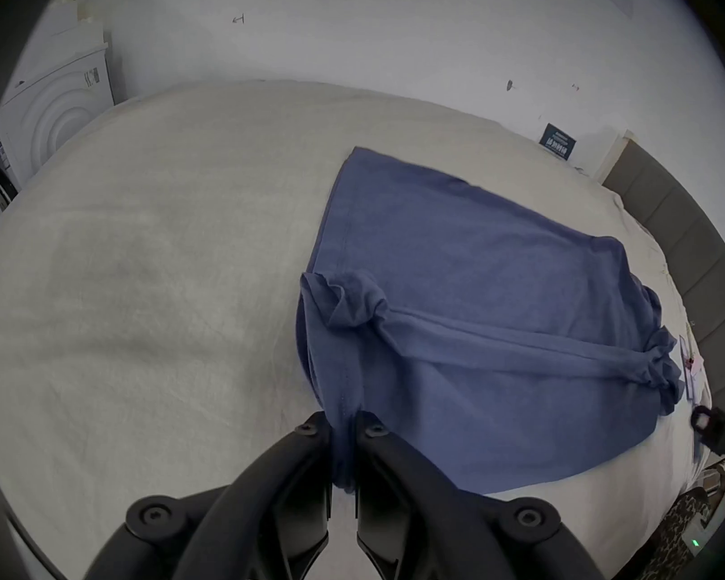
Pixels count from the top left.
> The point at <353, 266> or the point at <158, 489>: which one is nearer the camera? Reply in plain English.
The point at <158, 489> is nearer the lens.
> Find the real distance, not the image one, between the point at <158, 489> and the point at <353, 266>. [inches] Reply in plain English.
My estimate is 7.9 in.
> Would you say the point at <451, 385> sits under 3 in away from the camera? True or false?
False.
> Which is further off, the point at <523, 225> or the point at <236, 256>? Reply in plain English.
That's the point at <523, 225>.
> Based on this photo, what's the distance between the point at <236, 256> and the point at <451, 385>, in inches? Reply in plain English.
7.1 in or so.
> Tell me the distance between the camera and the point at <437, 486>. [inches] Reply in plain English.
That's 2.2 in.
